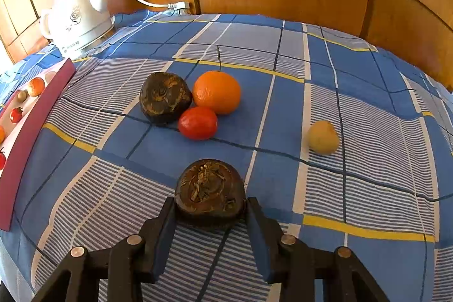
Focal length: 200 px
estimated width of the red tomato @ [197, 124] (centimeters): 3.1
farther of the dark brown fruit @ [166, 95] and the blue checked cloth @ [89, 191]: dark brown fruit
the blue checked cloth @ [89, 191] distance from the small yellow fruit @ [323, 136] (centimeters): 18.8
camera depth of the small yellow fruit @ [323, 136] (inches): 5.1
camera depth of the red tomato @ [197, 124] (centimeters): 14.8
